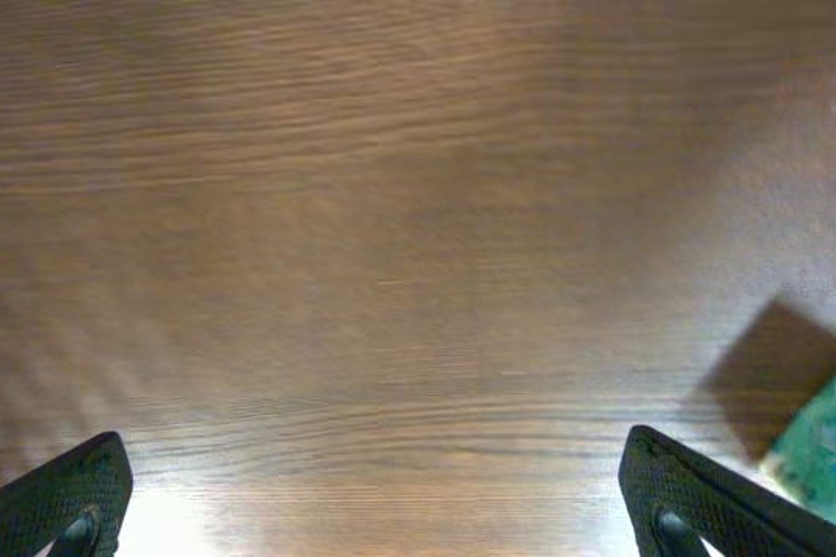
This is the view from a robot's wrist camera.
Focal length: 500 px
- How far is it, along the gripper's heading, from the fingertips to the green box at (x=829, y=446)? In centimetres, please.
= 10.1
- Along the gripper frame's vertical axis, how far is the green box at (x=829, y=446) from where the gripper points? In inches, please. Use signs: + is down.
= 3.8
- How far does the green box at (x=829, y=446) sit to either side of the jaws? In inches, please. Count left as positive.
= -8.1
